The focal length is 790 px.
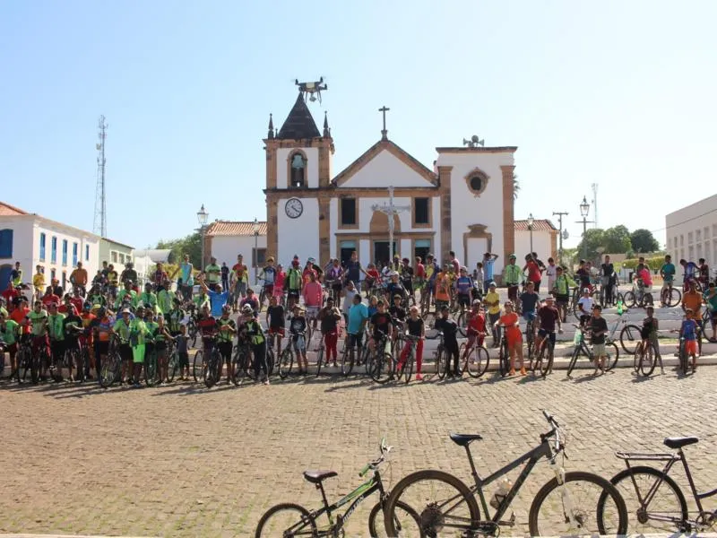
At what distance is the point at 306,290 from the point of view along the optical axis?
18969 millimetres

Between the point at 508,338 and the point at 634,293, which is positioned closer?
the point at 508,338

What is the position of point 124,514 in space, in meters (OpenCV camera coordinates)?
(-2.00, 2.09, 6.77)

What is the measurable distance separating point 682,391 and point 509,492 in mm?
8515

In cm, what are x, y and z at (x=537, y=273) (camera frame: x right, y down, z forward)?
(486, 13, 2158)

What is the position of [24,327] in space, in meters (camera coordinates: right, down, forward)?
(-7.03, 1.24, 16.72)

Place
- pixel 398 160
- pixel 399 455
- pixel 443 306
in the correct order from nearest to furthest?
pixel 399 455 < pixel 443 306 < pixel 398 160

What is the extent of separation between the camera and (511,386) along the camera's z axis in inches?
559

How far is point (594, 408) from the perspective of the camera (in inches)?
455

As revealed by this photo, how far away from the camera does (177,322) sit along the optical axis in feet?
56.1

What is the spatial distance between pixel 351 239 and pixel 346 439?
3542cm

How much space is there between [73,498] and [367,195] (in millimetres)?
38737

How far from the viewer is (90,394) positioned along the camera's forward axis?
14.1 meters

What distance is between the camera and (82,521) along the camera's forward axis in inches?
260

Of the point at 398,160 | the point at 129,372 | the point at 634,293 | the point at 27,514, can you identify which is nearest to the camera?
the point at 27,514

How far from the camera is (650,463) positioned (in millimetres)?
7602

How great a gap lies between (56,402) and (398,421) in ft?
20.1

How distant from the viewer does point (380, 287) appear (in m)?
22.4

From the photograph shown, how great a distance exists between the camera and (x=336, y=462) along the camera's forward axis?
856 cm

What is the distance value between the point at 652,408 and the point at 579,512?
638cm

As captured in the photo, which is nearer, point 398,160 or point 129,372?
point 129,372

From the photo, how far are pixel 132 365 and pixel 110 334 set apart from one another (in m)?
0.77

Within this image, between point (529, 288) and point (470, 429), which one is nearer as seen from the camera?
point (470, 429)
